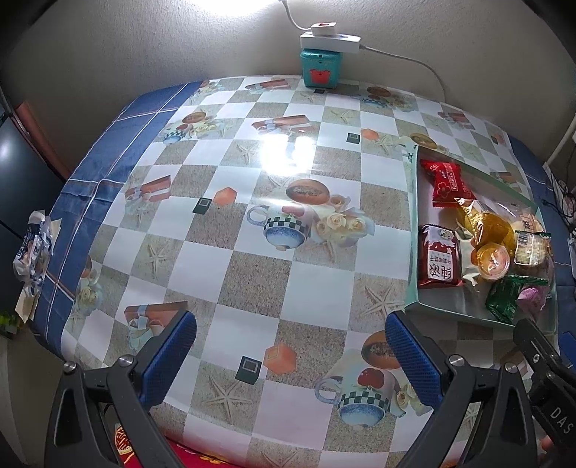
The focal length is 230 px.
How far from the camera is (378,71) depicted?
39.2 centimetres

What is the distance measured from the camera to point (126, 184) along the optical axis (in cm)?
31.7

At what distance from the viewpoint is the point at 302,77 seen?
1.456 ft

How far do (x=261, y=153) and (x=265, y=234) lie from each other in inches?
5.33

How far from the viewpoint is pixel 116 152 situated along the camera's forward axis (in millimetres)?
373

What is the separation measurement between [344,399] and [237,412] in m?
0.101

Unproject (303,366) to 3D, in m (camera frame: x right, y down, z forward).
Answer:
(0.014, 0.121, 0.184)

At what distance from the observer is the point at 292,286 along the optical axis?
223 mm

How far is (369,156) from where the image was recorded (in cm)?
30.4

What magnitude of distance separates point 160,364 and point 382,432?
207 millimetres

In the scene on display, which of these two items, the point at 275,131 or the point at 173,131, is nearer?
the point at 275,131

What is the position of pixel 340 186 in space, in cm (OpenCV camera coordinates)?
(6.6, -6.0, 28.0)

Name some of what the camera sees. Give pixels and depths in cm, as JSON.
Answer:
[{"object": "teal box", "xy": [321, 68], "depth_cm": 36.6}]

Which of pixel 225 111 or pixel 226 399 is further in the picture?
pixel 225 111

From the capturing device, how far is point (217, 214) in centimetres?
27.0

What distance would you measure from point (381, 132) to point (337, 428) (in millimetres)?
408

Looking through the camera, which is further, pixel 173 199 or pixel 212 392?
pixel 173 199

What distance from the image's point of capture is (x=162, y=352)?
0.071 metres
